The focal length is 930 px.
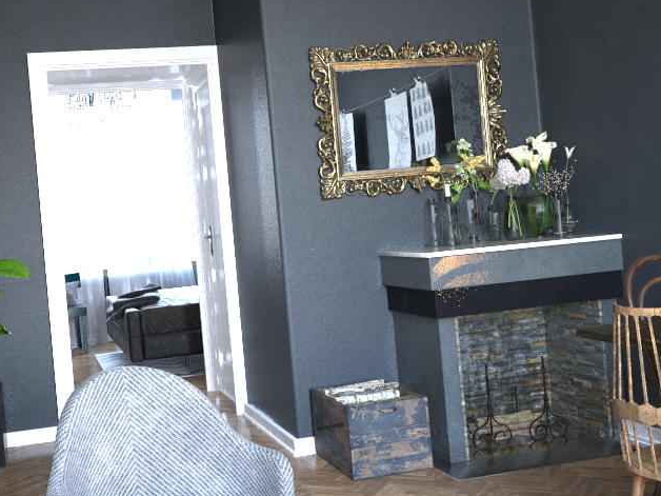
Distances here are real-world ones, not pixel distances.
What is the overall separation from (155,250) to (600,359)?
636 cm

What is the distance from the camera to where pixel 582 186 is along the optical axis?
481 cm

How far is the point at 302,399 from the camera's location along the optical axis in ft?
15.4

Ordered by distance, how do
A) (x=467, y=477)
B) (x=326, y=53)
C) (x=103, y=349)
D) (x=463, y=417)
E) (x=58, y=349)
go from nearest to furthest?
1. (x=467, y=477)
2. (x=463, y=417)
3. (x=326, y=53)
4. (x=58, y=349)
5. (x=103, y=349)

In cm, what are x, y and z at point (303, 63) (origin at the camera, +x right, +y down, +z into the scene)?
(-14, -93, 469)

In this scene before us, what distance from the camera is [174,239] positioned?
33.3 ft

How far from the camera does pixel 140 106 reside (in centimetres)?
1005

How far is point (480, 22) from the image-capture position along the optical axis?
4998mm

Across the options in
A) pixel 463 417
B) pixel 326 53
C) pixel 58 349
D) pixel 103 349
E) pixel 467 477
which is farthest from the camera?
pixel 103 349

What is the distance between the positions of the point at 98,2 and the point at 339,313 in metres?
2.41

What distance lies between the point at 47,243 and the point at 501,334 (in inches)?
103

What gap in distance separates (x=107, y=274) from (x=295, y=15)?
604 cm

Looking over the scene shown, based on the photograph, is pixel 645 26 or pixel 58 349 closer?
pixel 645 26

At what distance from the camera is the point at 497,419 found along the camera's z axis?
464cm

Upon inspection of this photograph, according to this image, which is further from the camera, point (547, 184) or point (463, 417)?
point (547, 184)

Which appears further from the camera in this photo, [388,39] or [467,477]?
[388,39]

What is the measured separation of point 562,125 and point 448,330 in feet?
4.38

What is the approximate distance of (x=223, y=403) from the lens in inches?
242

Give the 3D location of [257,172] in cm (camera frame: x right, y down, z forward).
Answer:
(-39, -41, 498)

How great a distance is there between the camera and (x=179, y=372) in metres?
7.58

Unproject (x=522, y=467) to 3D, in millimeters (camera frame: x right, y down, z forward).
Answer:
(836, 958, 4210)

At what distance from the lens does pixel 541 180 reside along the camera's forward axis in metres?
5.12

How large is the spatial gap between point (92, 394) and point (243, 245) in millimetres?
3050
